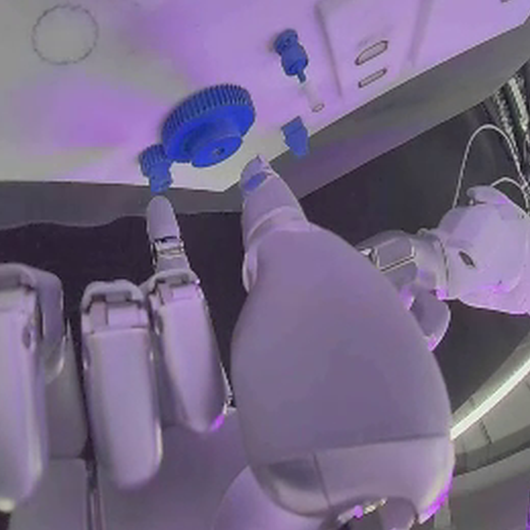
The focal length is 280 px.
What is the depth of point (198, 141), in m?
0.15
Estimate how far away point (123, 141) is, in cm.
14.9
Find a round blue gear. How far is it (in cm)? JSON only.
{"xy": [208, 125], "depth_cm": 14.9}
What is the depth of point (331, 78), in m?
0.18
